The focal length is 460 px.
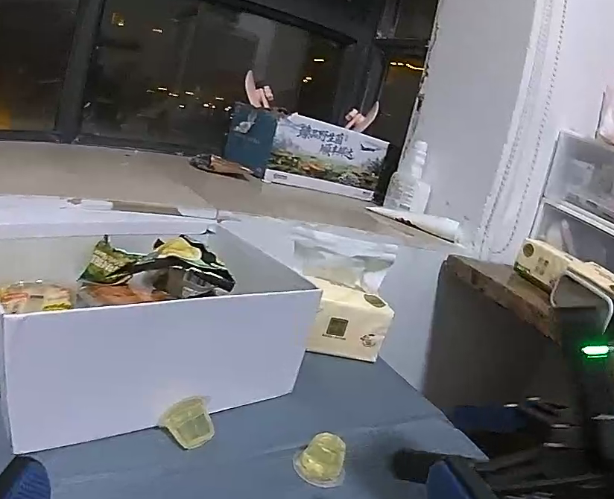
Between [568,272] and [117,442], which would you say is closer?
[117,442]

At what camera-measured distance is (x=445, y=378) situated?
1.02 meters

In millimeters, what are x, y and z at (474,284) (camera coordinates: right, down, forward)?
(306, 54, 798)

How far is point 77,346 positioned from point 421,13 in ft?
3.97

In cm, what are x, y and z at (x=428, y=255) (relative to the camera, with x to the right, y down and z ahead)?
(22.5, 0.6, 83.5)

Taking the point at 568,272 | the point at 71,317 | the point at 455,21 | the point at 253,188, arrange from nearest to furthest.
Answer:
1. the point at 71,317
2. the point at 568,272
3. the point at 253,188
4. the point at 455,21

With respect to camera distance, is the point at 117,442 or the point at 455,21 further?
the point at 455,21

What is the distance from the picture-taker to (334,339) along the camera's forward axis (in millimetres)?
560

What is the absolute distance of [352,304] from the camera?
55.1cm

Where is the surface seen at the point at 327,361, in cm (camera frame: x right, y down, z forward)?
(2.6, 13.7, 55.4)

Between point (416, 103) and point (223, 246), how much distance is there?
729mm

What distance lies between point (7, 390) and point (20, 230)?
213mm

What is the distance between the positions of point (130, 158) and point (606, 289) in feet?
3.01

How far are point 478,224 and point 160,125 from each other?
758 mm

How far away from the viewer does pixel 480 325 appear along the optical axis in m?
1.02

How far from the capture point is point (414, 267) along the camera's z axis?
0.83 m

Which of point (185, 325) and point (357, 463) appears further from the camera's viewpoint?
point (357, 463)

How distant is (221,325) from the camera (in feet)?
1.17

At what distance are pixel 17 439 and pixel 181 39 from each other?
99.4cm

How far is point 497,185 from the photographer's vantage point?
0.88 meters

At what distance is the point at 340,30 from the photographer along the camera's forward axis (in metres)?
1.16

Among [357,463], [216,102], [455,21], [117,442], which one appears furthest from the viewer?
[216,102]

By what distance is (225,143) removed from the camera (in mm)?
1146
